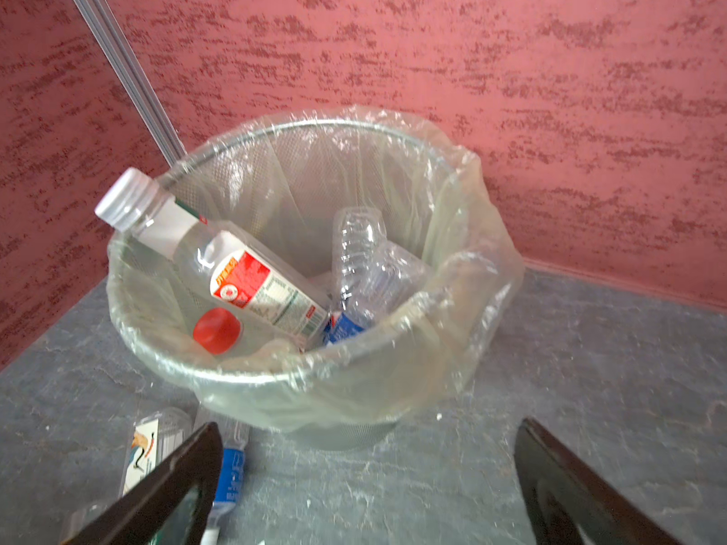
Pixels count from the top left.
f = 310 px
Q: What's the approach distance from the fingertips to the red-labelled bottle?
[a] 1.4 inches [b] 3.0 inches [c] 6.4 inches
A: [c] 6.4 inches
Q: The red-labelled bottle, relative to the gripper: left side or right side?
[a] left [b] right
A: [a] left
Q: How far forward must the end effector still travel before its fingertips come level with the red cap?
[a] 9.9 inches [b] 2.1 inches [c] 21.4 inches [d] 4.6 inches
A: [d] 4.6 inches
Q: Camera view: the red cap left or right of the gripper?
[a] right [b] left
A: [b] left
